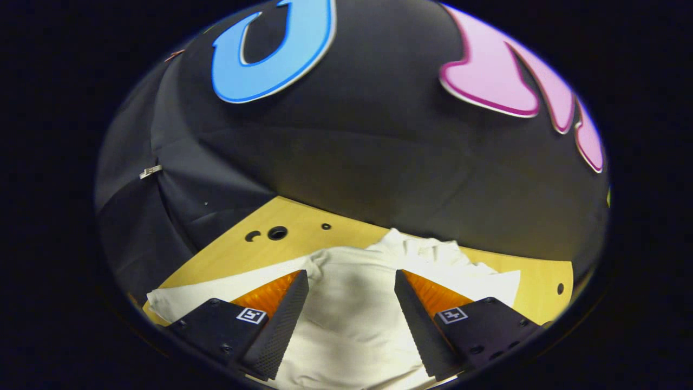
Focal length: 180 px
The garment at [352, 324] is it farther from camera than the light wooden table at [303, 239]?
No.
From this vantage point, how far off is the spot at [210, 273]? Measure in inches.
11 inches.
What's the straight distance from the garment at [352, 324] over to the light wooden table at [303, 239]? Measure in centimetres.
26 centimetres.
